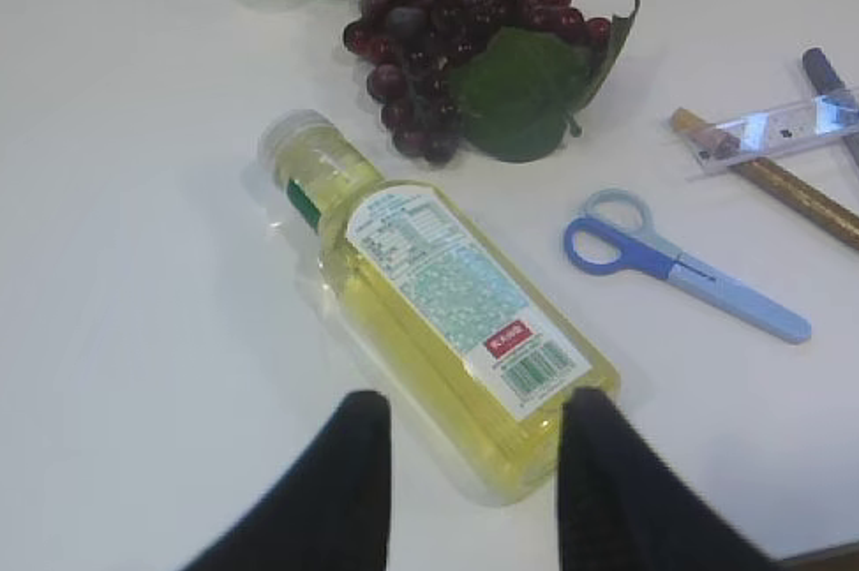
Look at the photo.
<question>how far away is the yellow bottle near [433, 305] from the camera in this shot
Give it in m.</question>
<answer>0.340 m</answer>
<question>side-to-side offset of the yellow bottle near [433, 305] from fingertips
Give it in m.</question>
<answer>left by 0.014 m</answer>
